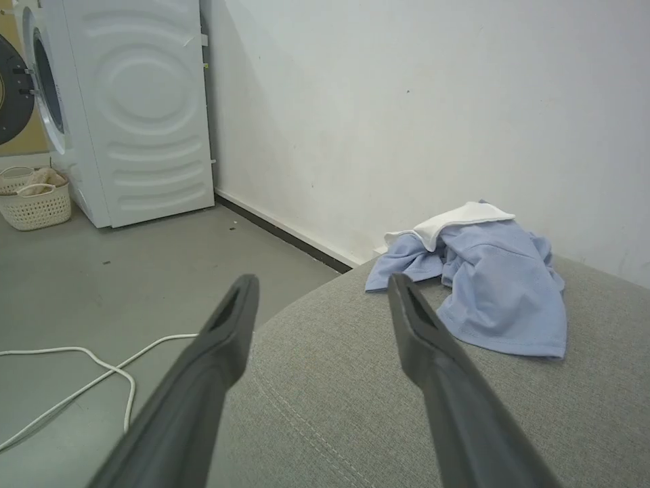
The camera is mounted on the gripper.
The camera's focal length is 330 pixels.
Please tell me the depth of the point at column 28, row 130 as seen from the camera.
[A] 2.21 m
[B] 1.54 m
[B] 1.54 m
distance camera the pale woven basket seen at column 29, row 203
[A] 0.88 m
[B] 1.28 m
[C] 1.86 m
[B] 1.28 m
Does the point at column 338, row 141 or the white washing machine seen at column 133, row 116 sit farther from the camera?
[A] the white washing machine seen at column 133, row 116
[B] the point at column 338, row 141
[A] the white washing machine seen at column 133, row 116
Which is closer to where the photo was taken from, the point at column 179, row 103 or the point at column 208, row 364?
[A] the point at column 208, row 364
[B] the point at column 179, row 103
[A] the point at column 208, row 364
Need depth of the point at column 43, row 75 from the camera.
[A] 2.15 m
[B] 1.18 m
[B] 1.18 m
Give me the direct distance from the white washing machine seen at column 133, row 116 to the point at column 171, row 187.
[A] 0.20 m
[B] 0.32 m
[B] 0.32 m
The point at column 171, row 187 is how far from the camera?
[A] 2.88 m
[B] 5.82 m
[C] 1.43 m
[C] 1.43 m
